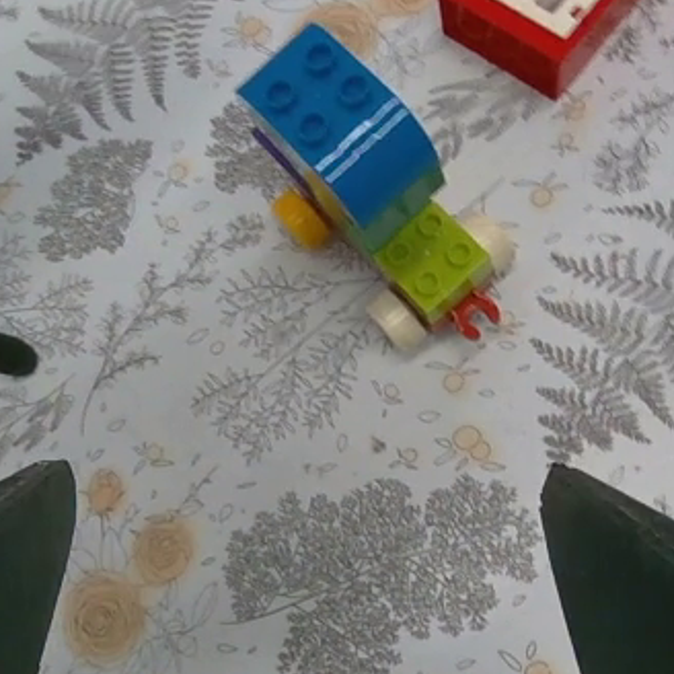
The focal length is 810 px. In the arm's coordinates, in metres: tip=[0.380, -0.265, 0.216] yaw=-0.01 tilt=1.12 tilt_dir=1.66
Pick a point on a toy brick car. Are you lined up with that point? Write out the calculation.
Toy brick car: at (358, 155)
Going straight down, the gripper lands at: (412, 536)
Error right in the image ≈ -0.001 m
Error up in the image ≈ 0.102 m
Image right, in the arm's axes = (cos(yaw), sin(yaw)) = (cos(-0.01), sin(-0.01)) = (1.000, -0.010)
Image up, in the arm's axes = (-sin(yaw), cos(yaw)) = (0.010, 1.000)
Move = error right × image right + error up × image up = -0.001 × (1.000, -0.010) + 0.102 × (0.010, 1.000) = (0.000, 0.102) m
Target = tip + move = (0.380, -0.265) + (0.000, 0.102) = (0.380, -0.163) m
Distance to move = √(0.000² + 0.102²) = 0.102 m
Lined up (within 0.02 m)? 0.102 ≥ 0.02, so no
